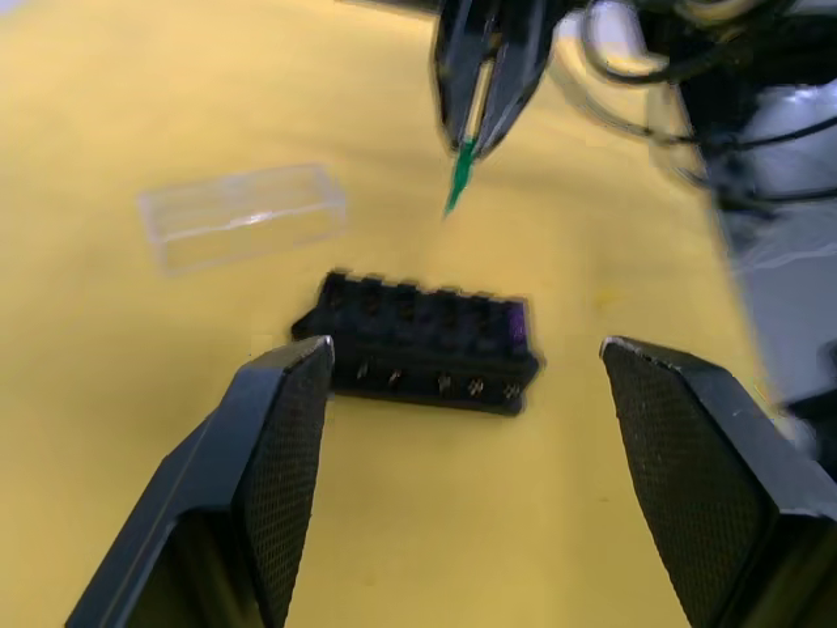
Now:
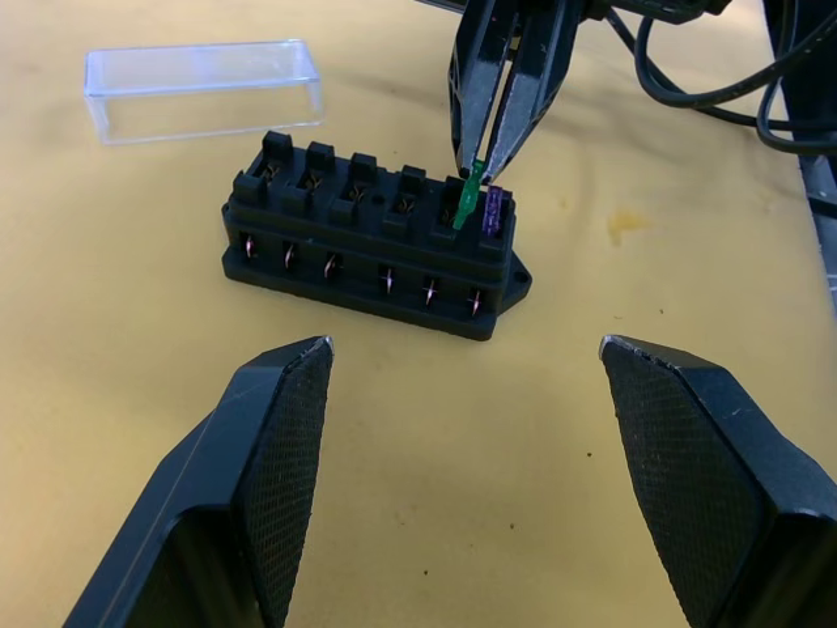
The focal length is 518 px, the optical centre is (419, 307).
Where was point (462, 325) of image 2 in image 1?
[497, 406]
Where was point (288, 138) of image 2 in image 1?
[346, 275]
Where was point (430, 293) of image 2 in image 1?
[474, 391]
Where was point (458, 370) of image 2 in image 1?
[500, 445]
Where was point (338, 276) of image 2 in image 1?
[399, 384]
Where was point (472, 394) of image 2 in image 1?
[515, 463]
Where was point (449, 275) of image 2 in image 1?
[488, 373]
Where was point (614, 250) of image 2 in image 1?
[597, 323]
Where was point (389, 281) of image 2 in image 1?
[440, 385]
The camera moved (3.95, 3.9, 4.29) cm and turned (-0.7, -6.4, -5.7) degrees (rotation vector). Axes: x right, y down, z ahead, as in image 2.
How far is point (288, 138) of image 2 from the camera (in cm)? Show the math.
In image 1: (346, 275)
Lens distortion: small
With the camera's turn undone = (346, 275) rotated by (0.7, 6.4, 5.7) degrees = (408, 265)
Shift in y = 265 - 138 = 127 px
Pixels from centre = 265 - 307 = -42 px
Depth = (focal length * move down - pixels from centre * move ahead) / shift = (518 * 3.9 - (-42) * 4.29) / 127 = (2020.2 - (-180.18)) / 127 = 2200.38 / 127 = 17.3 cm
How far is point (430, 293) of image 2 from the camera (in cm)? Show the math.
In image 1: (474, 391)
Lens distortion: small
With the camera's turn undone = (474, 391) rotated by (0.7, 6.4, 5.7) degrees = (525, 394)
Shift in y = 394 - 293 = 101 px
Pixels from centre = 394 - 307 = 87 px
Depth = (focal length * move down - pixels from centre * move ahead) / shift = (518 * 3.9 - 87 * 4.29) / 101 = (2020.2 - 373.23) / 101 = 1646.97 / 101 = 16.3 cm
